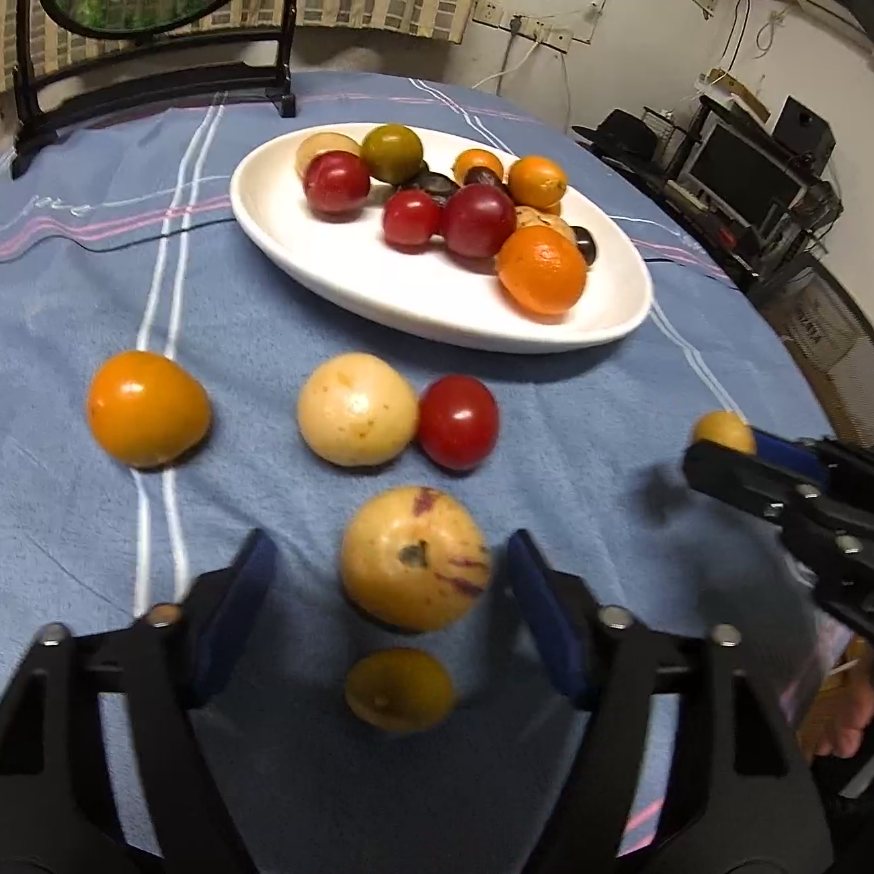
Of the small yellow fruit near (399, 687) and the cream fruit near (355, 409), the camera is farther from the cream fruit.
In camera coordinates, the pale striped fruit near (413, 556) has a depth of four inches.
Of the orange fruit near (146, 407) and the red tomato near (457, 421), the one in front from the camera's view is the orange fruit.
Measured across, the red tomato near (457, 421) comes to one inch.
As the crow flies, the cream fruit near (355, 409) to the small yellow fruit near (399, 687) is three inches.
